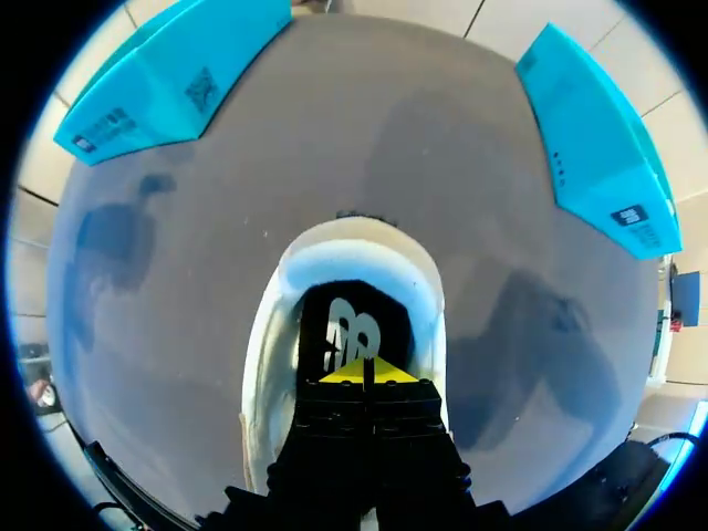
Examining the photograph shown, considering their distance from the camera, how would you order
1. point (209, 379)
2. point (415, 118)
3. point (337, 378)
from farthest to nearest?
point (415, 118), point (209, 379), point (337, 378)

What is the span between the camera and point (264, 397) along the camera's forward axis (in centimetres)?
8.3

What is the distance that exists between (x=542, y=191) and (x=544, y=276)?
0.10 metres

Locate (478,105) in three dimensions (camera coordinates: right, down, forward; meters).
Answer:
(0.131, -0.201, 0.206)

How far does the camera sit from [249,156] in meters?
0.17

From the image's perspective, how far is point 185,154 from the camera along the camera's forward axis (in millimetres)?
165

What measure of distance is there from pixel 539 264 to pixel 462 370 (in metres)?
0.13

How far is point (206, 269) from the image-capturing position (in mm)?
160

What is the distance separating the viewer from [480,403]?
6.77 inches

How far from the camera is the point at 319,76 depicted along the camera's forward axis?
18.8 centimetres

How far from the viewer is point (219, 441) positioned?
0.465 feet

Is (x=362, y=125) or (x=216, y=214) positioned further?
(x=362, y=125)

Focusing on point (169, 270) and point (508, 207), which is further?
point (508, 207)

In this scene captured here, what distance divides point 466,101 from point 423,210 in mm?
169

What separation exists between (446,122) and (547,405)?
0.34 metres

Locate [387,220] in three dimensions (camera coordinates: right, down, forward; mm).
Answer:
(14, -40, 178)

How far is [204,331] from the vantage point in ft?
0.51

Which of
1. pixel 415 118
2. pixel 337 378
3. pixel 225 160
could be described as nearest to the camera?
pixel 337 378

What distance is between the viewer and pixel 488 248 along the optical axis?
18.6cm

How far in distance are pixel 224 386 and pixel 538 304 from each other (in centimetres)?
30.0

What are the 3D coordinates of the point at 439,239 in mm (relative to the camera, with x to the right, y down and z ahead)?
(56, -26, 182)

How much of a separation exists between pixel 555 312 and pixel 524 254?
78mm

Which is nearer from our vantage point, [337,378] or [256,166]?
[337,378]
